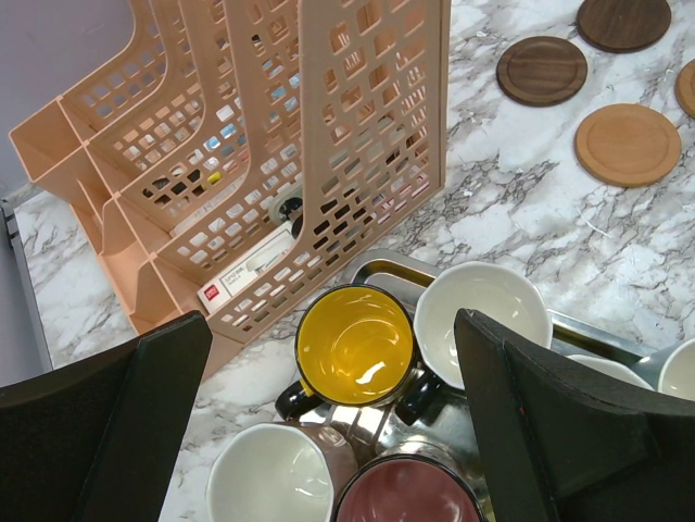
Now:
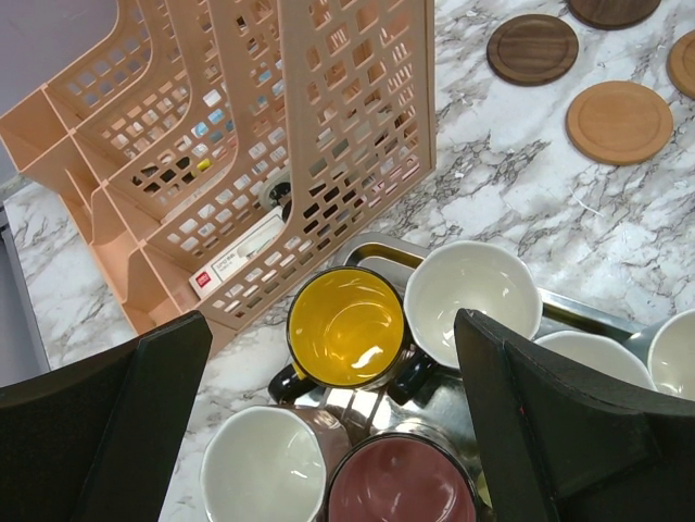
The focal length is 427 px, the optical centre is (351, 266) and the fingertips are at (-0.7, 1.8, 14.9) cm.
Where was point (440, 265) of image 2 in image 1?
[450, 285]
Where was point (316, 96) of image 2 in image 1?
[331, 117]
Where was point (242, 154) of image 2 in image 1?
[254, 169]
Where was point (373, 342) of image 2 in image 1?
[379, 358]
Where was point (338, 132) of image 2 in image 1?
[351, 152]
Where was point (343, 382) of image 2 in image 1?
[350, 399]
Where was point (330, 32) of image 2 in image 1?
[347, 54]
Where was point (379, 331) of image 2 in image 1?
[386, 347]
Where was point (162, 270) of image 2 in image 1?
[171, 282]
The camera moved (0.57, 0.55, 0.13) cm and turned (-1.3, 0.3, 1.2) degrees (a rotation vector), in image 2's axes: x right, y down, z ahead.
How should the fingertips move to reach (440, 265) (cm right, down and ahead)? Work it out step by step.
Same point in image 1: (450, 285)
Lens distortion: small
Corrected for the turn = (450, 285) rotated by (1.3, -0.3, -1.2) degrees = (448, 273)
Parallax in x = 448 - 440 = 8 px, too small to triangulate
Depth ≈ 28.2 cm
Right of the camera = (x - centre x) × depth / focal length = (440 - 351) × 28.2 / 427 = 5.9 cm
Down from the camera = (y - centre y) × depth / focal length = (265 - 266) × 28.2 / 427 = -0.1 cm
From the fingertips = (right, down, depth) - fingertips = (5.9, -0.1, 28.2) - (-0.7, 1.8, 14.9) = (6.6, -1.9, 13.3) cm
If I closed now, would that point be between the fingertips? no
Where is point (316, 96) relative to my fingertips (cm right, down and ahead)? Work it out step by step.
Same point in image 1: (331, 117)
Lens distortion: small
Corrected for the turn = (331, 117) rotated by (1.3, -0.3, -1.2) degrees = (325, 106)
Parallax in y = 106 - 96 = 10 px
Pixels from centre = 106 - 266 = -160 px
Depth = (focal length × move down - pixels from centre × move ahead) / parallax = (427 × 0.55 - (-160) × 0.13) / 10 = (234.85 - (-20.8)) / 10 = 255.65 / 10 = 25.6 cm
Right of the camera = (x - centre x) × depth / focal length = (316 - 351) × 25.6 / 427 = -2.1 cm
Down from the camera = (y - centre y) × depth / focal length = (96 - 266) × 25.6 / 427 = -10.2 cm
From the fingertips = (right, down, depth) - fingertips = (-2.1, -10.2, 25.6) - (-0.7, 1.8, 14.9) = (-1.4, -12.0, 10.7) cm
If I closed now, would that point be between the fingertips? no
